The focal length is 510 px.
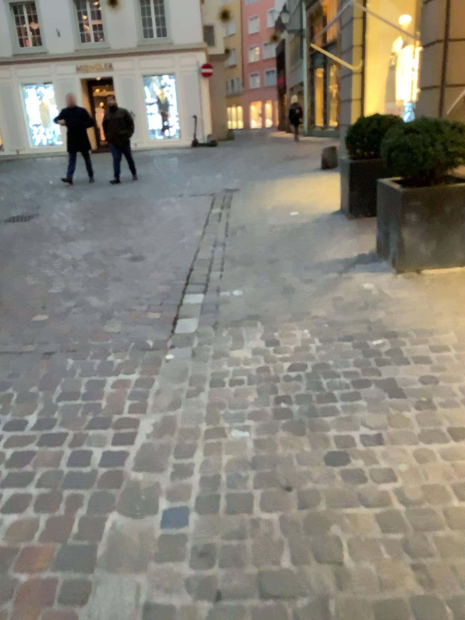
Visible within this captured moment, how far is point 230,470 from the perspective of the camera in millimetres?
1854

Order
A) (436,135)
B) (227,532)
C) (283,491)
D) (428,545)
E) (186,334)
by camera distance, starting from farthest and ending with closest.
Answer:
(436,135), (186,334), (283,491), (227,532), (428,545)

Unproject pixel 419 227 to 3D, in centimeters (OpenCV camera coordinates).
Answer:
(134, -54, 365)

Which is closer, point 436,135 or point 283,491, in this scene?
point 283,491

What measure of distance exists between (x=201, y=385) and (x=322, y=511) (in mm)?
978

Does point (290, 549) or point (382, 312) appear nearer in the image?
point (290, 549)

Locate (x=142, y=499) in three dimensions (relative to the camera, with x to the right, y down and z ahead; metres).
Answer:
(-0.30, 0.67, 1.75)

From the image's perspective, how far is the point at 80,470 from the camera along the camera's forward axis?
1.90m

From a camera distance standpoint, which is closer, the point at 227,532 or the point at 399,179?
the point at 227,532

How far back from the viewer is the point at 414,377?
234 centimetres

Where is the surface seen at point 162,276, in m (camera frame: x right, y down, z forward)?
(-0.56, -0.22, 4.09)

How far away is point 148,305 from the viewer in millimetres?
3502

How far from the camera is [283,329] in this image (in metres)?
2.98

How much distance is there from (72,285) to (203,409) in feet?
6.97

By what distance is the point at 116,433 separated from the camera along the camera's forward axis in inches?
83.3

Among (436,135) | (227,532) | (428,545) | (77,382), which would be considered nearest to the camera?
(428,545)

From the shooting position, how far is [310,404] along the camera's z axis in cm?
221

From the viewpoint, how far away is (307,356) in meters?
2.64

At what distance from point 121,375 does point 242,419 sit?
29.6 inches

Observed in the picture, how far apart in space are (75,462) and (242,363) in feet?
3.27

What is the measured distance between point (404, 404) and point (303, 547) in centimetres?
87

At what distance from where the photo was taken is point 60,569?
1484mm

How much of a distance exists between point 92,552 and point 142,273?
9.26ft
